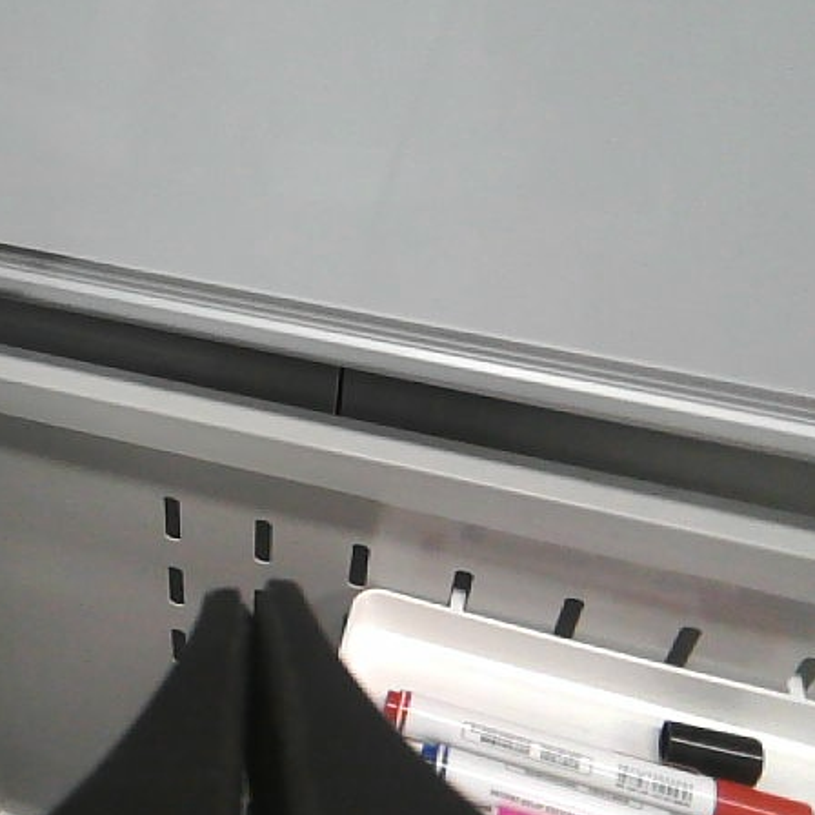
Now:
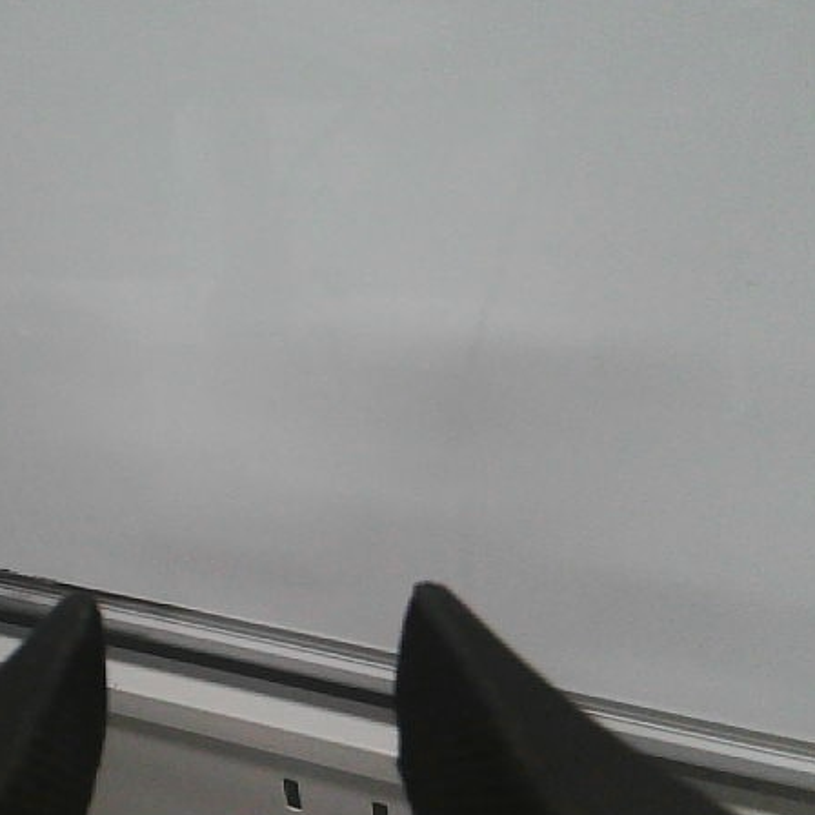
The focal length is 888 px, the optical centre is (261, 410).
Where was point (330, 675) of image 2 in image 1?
[225, 337]
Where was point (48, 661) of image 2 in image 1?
on the gripper
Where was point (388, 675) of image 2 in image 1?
[288, 332]
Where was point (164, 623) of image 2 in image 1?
[46, 277]
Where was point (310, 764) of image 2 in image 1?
[196, 477]
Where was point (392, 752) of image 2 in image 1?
[283, 438]
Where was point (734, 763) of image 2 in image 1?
[642, 411]
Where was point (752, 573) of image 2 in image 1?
[693, 157]
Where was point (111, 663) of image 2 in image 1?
out of view
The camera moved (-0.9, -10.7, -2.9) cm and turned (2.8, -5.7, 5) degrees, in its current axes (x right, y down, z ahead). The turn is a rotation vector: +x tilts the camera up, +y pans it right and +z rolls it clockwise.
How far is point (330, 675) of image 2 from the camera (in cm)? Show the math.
Same point in image 1: (225, 337)
Lens distortion: small
Without the rotation = (225, 337) rotated by (-2.8, 5.7, -5) degrees = (309, 380)
Disparity in y = 380 - 675 = -295 px
Pixels from centre = 380 - 410 = -30 px
Depth = (focal length × move down - pixels from centre × move ahead) / disparity = (888 × (-10.7) - (-30) × (-2.9)) / (-295) = (-9501.6 - 87) / (-295) = -9588.6 / (-295) = 32.5 cm
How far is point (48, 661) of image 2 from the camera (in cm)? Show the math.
Same point in image 1: it moves with the camera, so can't triangulate
Depth ≈ 9.3 cm
